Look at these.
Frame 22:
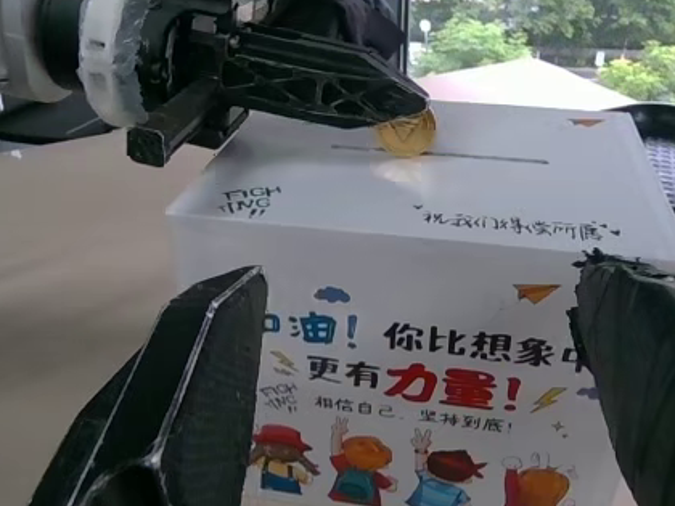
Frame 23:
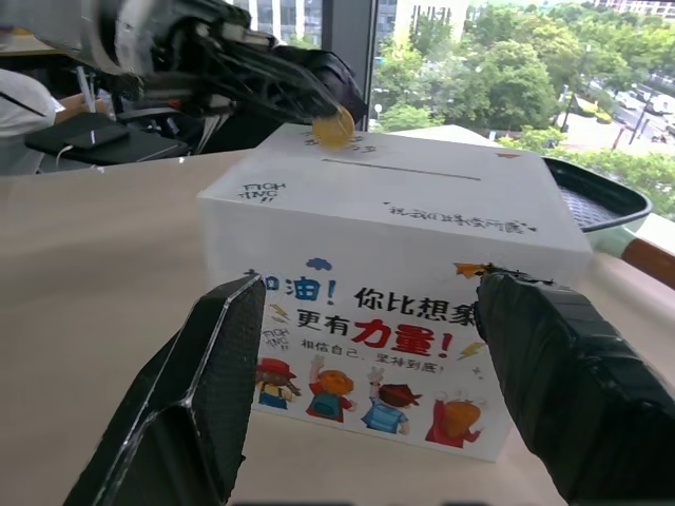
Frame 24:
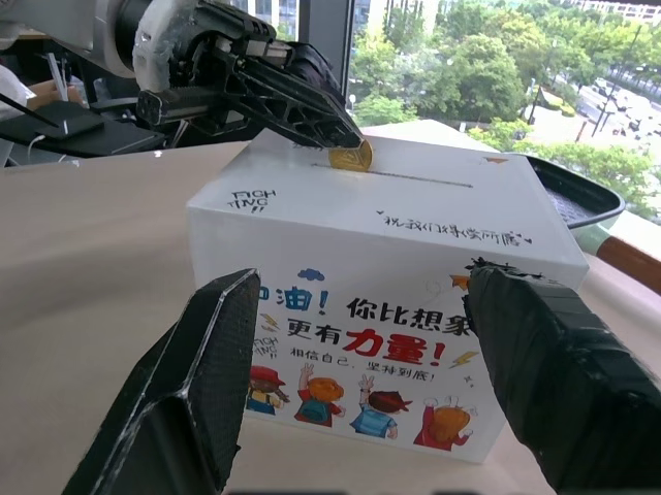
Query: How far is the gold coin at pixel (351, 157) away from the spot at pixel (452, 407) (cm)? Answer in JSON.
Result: {"answer_cm": 13.7}
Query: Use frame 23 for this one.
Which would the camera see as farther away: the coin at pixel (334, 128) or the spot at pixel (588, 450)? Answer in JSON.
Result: {"answer": "coin at pixel (334, 128)"}
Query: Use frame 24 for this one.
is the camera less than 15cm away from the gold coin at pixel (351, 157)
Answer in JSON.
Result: {"answer": false}
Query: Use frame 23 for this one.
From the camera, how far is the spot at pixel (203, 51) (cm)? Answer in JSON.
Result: {"answer_cm": 22.0}
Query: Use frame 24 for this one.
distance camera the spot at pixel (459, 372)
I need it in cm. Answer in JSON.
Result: {"answer_cm": 18.9}
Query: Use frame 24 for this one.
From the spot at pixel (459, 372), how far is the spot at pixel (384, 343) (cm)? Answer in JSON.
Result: {"answer_cm": 3.7}
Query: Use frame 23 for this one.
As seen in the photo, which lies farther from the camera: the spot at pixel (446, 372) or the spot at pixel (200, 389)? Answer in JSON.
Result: {"answer": "spot at pixel (446, 372)"}
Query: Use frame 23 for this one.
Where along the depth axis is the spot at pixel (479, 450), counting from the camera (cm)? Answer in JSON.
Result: {"answer_cm": 22.9}
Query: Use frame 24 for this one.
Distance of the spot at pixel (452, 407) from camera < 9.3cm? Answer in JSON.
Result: {"answer": false}
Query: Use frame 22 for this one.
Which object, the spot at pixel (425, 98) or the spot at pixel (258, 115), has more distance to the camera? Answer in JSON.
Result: {"answer": "spot at pixel (258, 115)"}
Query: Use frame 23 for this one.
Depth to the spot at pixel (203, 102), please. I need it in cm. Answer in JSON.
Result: {"answer_cm": 23.7}
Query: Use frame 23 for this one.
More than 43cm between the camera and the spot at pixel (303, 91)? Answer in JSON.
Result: {"answer": false}
